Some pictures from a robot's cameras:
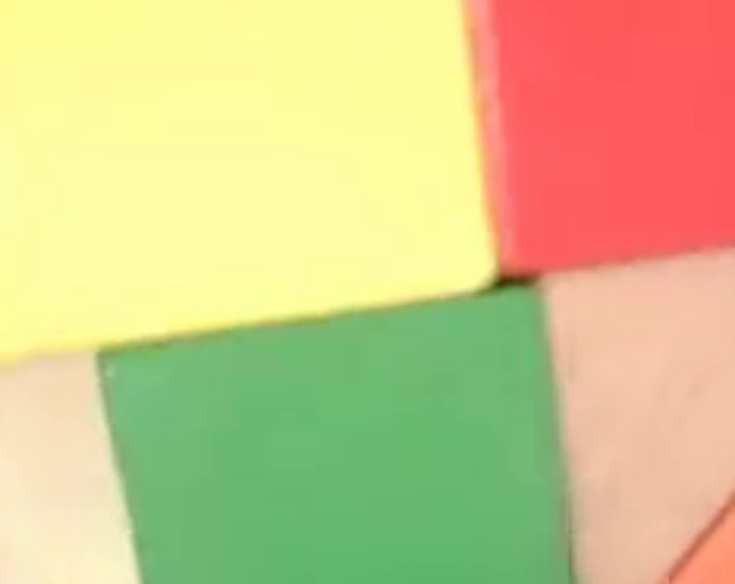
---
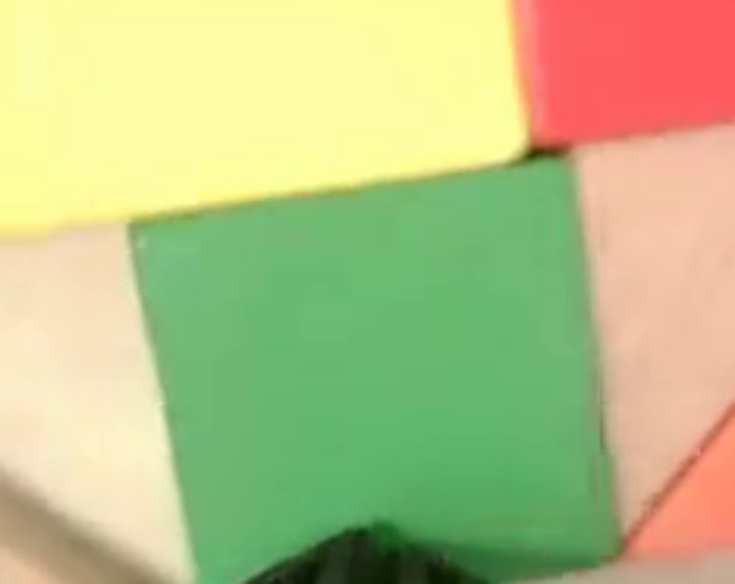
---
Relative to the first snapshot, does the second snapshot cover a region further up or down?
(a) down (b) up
(a)

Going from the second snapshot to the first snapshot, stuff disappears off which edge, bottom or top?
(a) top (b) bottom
(b)

